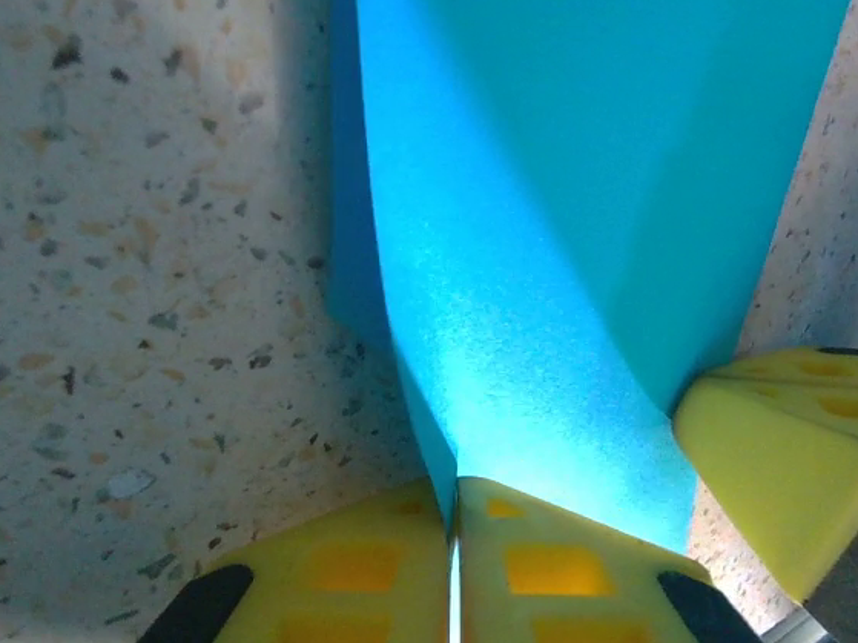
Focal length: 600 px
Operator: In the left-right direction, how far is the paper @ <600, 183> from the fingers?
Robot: Right: 2.3 centimetres
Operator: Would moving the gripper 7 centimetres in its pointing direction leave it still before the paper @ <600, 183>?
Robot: No
